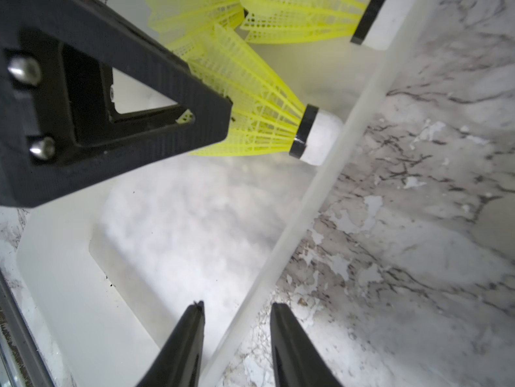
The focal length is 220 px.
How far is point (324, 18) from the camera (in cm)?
10.2
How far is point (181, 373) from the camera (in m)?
0.065
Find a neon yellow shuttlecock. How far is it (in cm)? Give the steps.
Pixel: (278, 21)
Edge pixels: (243, 21), (359, 21)
Apparent span = 359 - 243 = 116 px
Actual span ≈ 5.8 cm
Distance = focal length × actual span / apparent span = 220 × 5.8 / 116 = 11.0 cm
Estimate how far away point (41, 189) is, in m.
0.063
